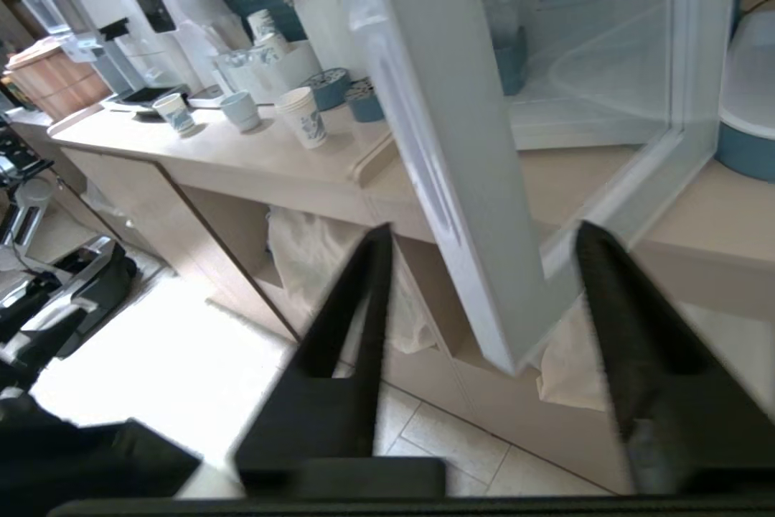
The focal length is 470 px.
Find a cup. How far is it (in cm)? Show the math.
Position in the image: (298, 110)
Edge pixels: (290, 90), (312, 148)
Size in pixels = sqrt((312 - 290)^2 + (148 - 90)^2) = 62 px
Actual size: about 11.3 cm
Depth = focal length * actual size / size in pixels = 470 * 11.3 / 62 = 85.7 cm
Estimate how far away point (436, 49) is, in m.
0.241
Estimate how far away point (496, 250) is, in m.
0.329
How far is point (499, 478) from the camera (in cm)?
124.2
